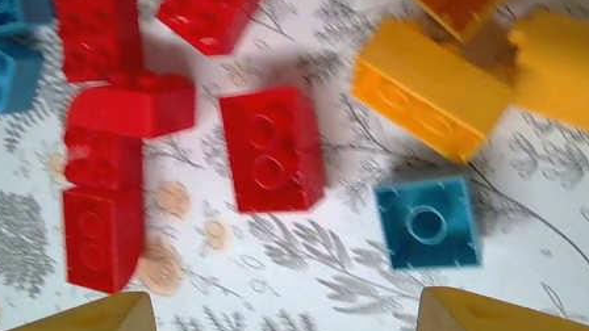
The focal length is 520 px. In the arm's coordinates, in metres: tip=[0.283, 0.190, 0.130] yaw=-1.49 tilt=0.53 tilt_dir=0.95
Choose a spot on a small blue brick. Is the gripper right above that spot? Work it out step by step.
Small blue brick: at (426, 221)
Spot straight below the gripper: (394, 191)
Error right in the picture ≈ 0.011 m
Error up in the picture ≈ -0.010 m
Picture right, in the arm's axes = (cos(yaw), sin(yaw)) = (cos(-1.49), sin(-1.49)) = (0.081, -0.997)
Picture up, in the arm's axes = (-sin(yaw), cos(yaw)) = (0.997, 0.081)
Move = error right * picture right + error up * picture up = 0.011 * (0.081, -0.997) + (-0.010) * (0.997, 0.081) = (-0.009, -0.012) m
Target = tip + move = (0.283, 0.190) + (-0.009, -0.012) = (0.274, 0.178) m
Length of the move = sqrt((-0.009)^2 + (-0.012)^2) = 0.015 m
Lined up (within 0.02 m)? 0.015 < 0.02, so yes
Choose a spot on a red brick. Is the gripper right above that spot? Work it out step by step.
Red brick: at (271, 147)
Spot straight below the gripper: (394, 191)
Error right in the picture ≈ -0.046 m
Error up in the picture ≈ 0.014 m
Picture right, in the arm's axes = (cos(yaw), sin(yaw)) = (cos(-1.49), sin(-1.49)) = (0.081, -0.997)
Picture up, in the arm's axes = (-sin(yaw), cos(yaw)) = (0.997, 0.081)
Move = error right * picture right + error up * picture up = -0.046 * (0.081, -0.997) + 0.014 * (0.997, 0.081) = (0.010, 0.047) m
Target = tip + move = (0.283, 0.190) + (0.010, 0.047) = (0.293, 0.237) m
Length of the move = sqrt(0.010^2 + 0.047^2) = 0.048 m
Lined up (within 0.02 m)? 0.048 >= 0.02, so no
